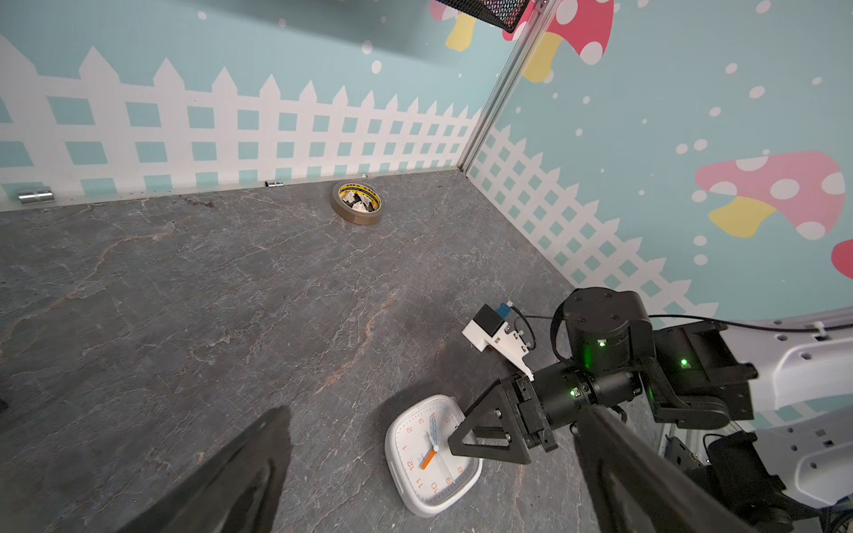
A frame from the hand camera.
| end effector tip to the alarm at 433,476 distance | 26.9 centimetres. |
